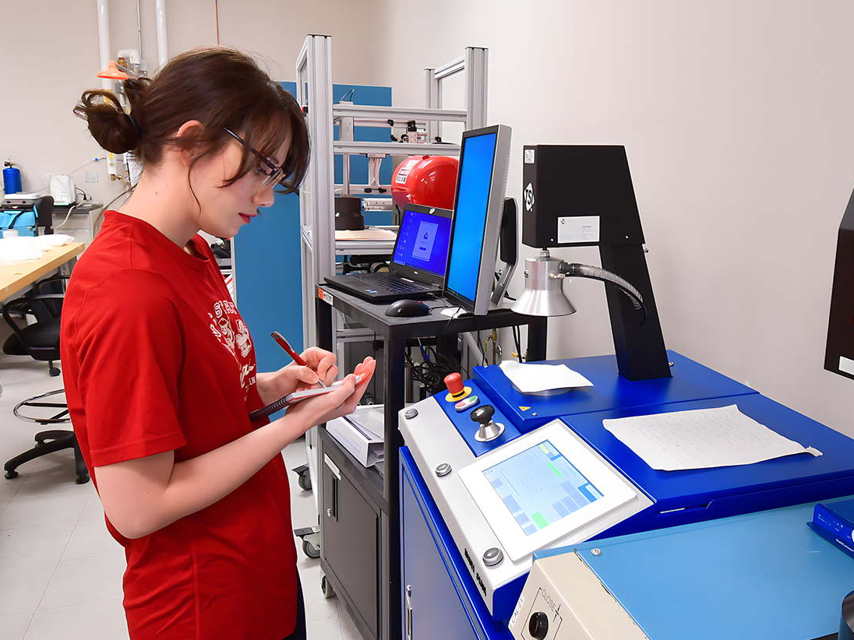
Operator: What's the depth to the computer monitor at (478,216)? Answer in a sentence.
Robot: From the lens, the computer monitor at (478,216) is about 1.32m away.
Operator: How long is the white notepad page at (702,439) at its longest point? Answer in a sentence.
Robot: The true length of the white notepad page at (702,439), not its pixel size, is 0.26m.
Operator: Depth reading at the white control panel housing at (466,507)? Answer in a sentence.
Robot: The picture puts the white control panel housing at (466,507) at a depth of 0.90m.
